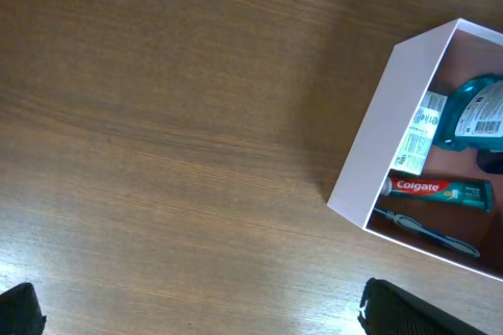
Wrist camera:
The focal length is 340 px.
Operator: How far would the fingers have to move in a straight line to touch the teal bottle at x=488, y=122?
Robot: 33.3 cm
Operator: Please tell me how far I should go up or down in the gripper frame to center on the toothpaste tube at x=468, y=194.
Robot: down by 10.6 cm
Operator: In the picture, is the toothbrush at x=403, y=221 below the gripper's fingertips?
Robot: no
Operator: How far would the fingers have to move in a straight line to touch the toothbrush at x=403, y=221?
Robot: 36.7 cm
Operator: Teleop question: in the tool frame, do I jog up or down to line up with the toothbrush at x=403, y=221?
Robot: down
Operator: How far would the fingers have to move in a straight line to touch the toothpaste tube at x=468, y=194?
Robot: 40.7 cm
